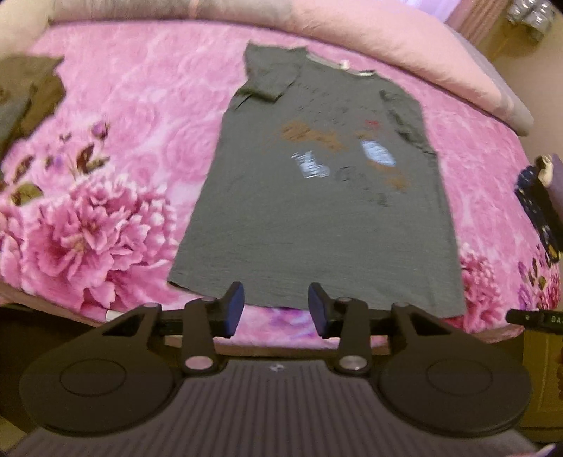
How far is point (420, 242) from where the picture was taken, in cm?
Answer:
Around 39.6 cm.
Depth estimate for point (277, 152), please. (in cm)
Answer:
Around 40.2 cm.
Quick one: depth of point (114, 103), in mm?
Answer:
Around 381 mm.
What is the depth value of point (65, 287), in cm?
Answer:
Around 25.5 cm.
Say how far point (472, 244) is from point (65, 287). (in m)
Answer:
Around 0.703 m.
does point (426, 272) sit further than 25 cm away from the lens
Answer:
Yes.
